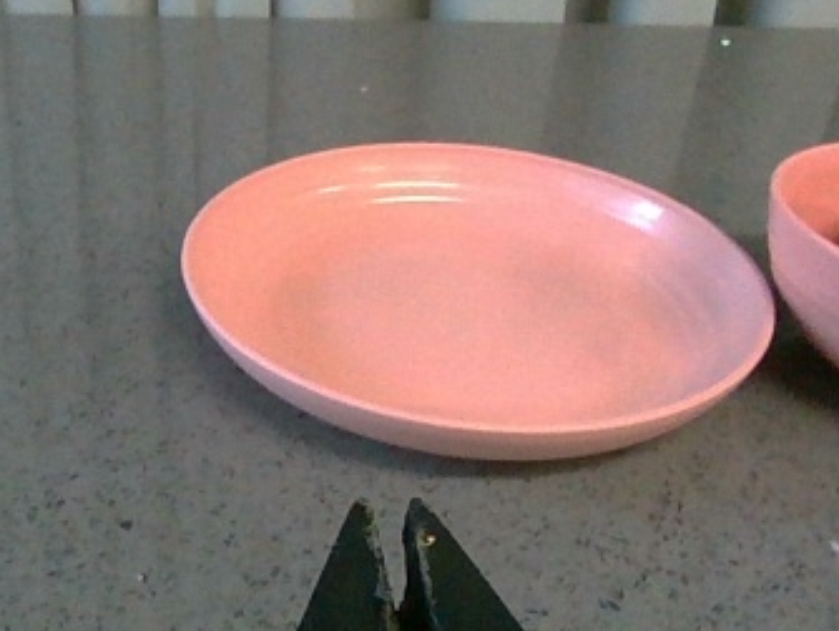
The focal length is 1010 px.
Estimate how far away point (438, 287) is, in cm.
36.9
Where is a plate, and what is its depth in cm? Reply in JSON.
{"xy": [455, 300], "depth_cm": 36.2}
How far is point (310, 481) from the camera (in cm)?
28.1
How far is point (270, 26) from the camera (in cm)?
70.3
